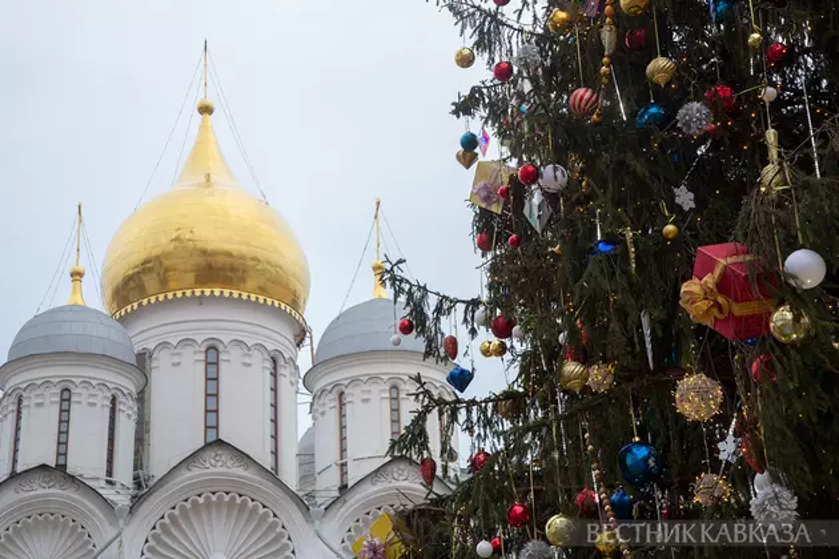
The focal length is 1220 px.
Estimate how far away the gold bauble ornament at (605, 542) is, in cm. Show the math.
Endpoints: (607, 530), (607, 556)
Actual size ≈ 11.8 cm
Apparent size = 556 - 530 = 26 px
Distance from the camera = focal length · actual size / apparent size = 1220 · 11.8 / 26 = 553.7 cm
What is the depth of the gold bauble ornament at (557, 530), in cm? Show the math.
Endpoints: (559, 513), (559, 546)
Actual size ≈ 15.4 cm
Apparent size = 546 - 513 = 33 px
Distance from the camera = focal length · actual size / apparent size = 1220 · 15.4 / 33 = 569.3 cm
